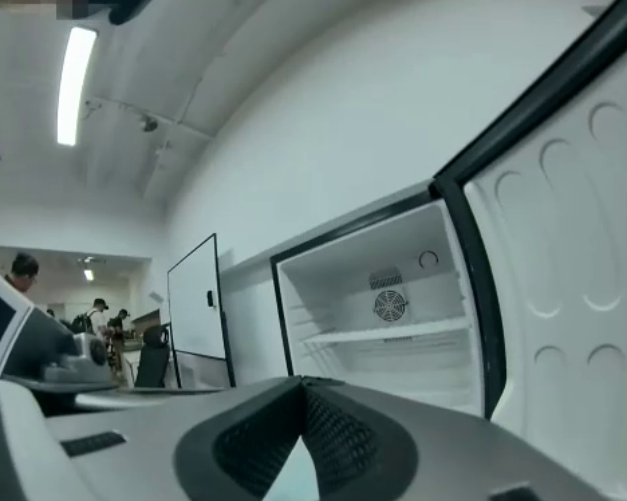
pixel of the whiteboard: <200, 311>
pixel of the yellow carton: Not in frame
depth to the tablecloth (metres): Not in frame
